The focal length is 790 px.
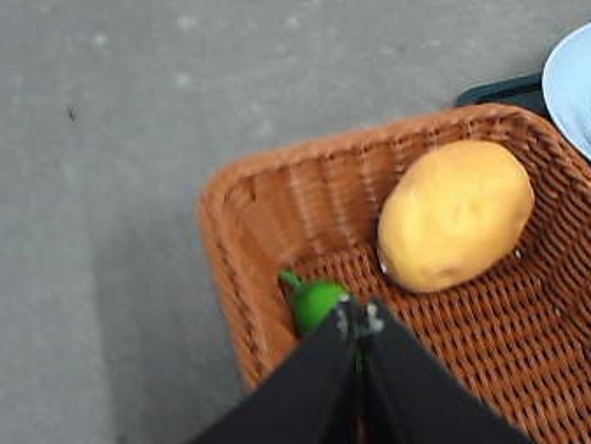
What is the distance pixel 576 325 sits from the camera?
0.39 metres

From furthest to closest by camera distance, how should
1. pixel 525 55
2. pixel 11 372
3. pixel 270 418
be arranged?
1. pixel 525 55
2. pixel 11 372
3. pixel 270 418

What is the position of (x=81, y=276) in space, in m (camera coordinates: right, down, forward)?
(-0.116, 0.029, 0.448)

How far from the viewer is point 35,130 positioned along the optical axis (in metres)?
0.53

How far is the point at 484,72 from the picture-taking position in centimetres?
55.4

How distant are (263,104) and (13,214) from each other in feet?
0.56

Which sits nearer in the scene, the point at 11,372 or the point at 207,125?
the point at 11,372

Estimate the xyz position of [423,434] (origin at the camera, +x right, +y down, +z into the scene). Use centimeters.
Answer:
(1.4, 2.3, 8.8)

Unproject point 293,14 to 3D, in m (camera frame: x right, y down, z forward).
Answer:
(-0.002, -0.162, 0.615)

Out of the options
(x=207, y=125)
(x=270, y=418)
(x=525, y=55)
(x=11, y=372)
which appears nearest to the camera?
(x=270, y=418)

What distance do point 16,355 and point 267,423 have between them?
35.3cm

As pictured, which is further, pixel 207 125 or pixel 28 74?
pixel 28 74

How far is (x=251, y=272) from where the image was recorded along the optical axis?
1.228 feet

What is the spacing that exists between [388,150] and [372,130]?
1.3 centimetres

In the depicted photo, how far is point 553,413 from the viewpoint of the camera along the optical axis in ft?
1.18

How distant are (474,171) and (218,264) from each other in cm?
13.1

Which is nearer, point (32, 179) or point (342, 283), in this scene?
point (342, 283)

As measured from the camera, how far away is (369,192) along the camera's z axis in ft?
1.42

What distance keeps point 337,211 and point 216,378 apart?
0.351 ft

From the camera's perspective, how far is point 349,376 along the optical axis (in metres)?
0.11

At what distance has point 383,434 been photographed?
0.332 ft

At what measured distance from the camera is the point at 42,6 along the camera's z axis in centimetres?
63.5

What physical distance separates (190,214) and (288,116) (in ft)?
0.34
